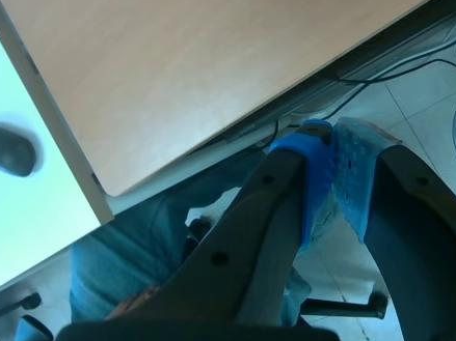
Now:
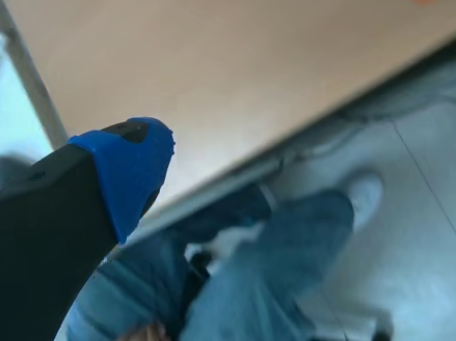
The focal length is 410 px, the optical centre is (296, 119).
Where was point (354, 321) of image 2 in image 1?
[352, 283]
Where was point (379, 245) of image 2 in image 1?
hidden
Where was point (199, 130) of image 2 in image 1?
[189, 93]
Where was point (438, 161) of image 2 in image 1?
[433, 124]
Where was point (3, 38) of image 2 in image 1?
out of view
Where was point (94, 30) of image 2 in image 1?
out of view
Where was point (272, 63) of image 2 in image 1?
[261, 22]
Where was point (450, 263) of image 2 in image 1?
hidden
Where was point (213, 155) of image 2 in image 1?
[204, 119]
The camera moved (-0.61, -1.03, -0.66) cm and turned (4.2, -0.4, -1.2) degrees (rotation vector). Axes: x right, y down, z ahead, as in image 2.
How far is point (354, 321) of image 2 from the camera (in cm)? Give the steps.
In image 1: (352, 283)
Lens distortion: small
Without the rotation = (352, 283) rotated by (-4.2, 0.4, 1.2) degrees = (353, 320)
Shift in x = 353 - 354 = -1 px, too small to triangulate
Estimated depth ≈ 119.0 cm
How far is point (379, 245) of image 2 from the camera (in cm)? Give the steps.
In image 1: hidden, so can't triangulate
Estimated depth ≈ 113.0 cm
